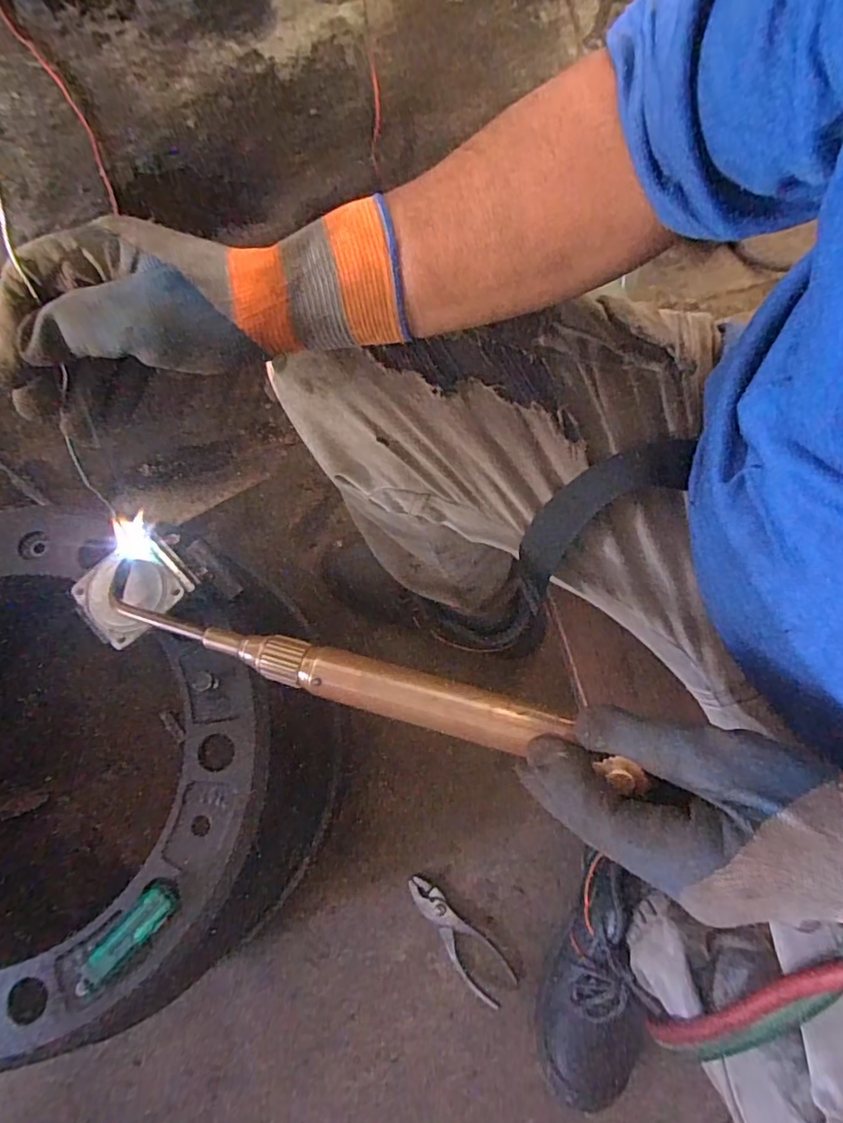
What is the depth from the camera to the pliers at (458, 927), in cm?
62.0
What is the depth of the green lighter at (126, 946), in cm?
38.9
